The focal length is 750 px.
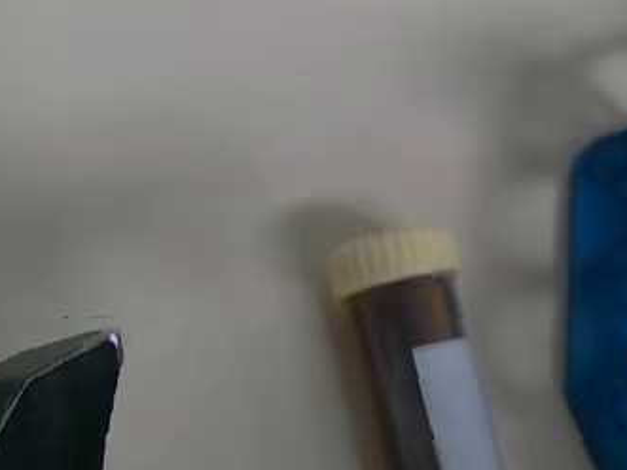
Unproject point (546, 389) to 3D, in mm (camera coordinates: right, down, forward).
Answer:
(67, 45, 214)

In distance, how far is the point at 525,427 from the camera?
0.21 m

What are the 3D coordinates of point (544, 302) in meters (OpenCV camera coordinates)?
(0.069, 0.020, 0.222)

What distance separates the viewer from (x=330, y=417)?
0.19 meters

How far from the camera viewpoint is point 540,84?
245mm

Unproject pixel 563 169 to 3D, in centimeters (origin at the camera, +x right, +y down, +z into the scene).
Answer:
(7.9, -2.0, 23.9)

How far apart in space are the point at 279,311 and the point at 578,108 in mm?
123

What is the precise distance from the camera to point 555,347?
219mm

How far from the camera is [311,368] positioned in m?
0.20

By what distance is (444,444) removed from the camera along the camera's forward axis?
0.575 ft

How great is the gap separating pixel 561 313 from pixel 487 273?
0.03 m

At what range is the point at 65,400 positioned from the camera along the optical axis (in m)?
0.08

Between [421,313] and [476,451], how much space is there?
0.117 ft

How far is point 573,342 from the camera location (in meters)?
0.22

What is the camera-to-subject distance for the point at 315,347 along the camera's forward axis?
0.651 feet
